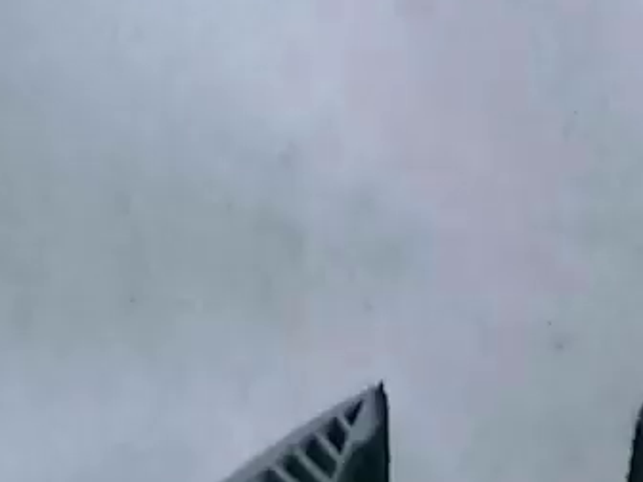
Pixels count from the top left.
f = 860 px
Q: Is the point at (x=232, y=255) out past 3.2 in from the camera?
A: Yes
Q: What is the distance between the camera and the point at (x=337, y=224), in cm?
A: ~16.5 cm
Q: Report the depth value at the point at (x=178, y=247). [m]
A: ~0.167 m
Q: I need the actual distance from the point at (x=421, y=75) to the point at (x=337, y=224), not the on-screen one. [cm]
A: ~3.3 cm
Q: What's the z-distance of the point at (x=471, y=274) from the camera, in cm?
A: ~16.3 cm
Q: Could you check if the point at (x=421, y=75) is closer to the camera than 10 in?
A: Yes
